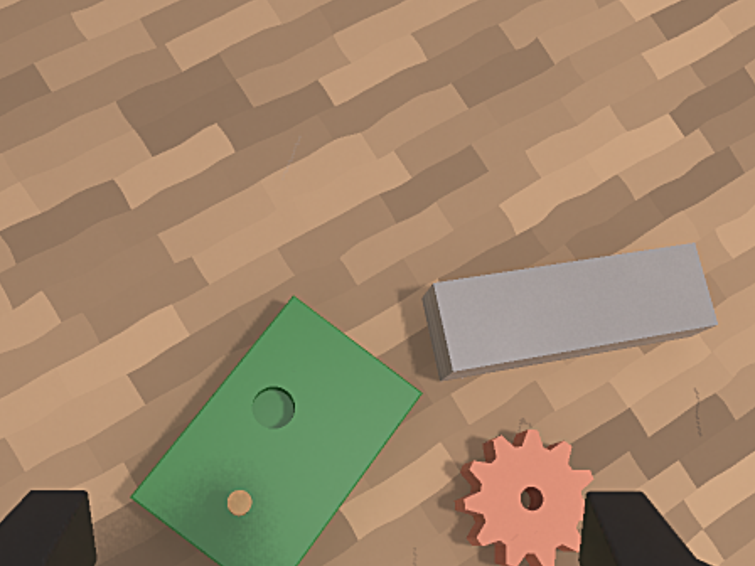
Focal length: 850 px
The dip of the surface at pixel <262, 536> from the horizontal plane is 0°.
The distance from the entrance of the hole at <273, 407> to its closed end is 5 millimeters.
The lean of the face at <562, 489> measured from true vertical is 90°.
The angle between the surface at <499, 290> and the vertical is 90°.
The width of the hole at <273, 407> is 10 millimeters.
